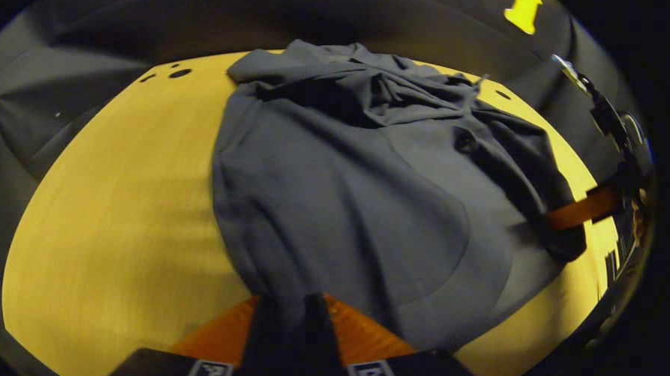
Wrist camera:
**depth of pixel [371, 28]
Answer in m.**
0.449 meters

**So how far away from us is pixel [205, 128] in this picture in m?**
0.246 meters

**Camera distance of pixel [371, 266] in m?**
0.161 meters

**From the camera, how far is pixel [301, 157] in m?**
0.223 meters

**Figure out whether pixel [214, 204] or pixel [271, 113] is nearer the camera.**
pixel [214, 204]

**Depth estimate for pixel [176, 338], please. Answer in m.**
0.100 meters

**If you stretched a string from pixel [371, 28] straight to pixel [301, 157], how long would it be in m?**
0.476 meters

